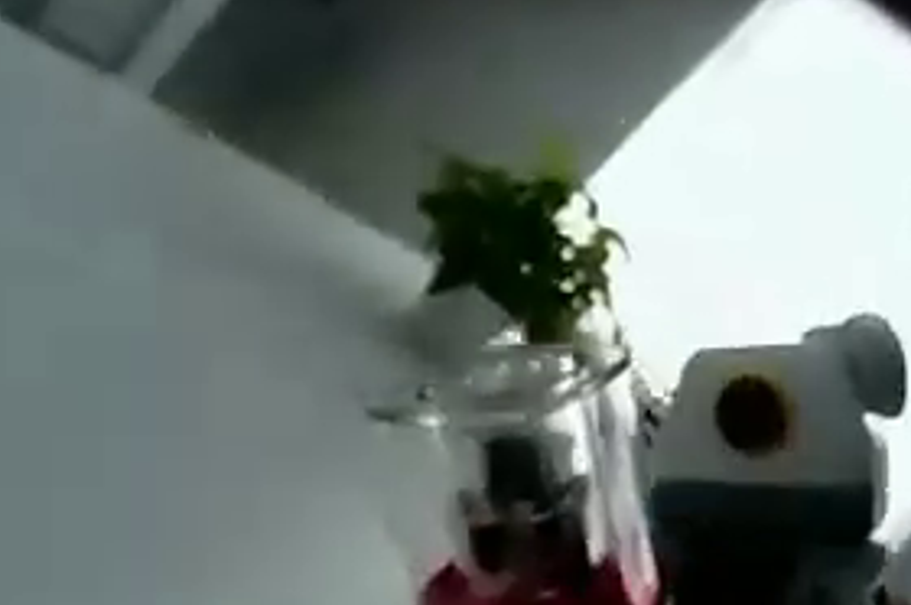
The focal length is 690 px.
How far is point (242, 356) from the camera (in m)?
0.537
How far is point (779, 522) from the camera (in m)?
0.204
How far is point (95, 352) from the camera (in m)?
0.372
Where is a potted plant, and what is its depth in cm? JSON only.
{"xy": [518, 235], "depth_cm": 100.6}
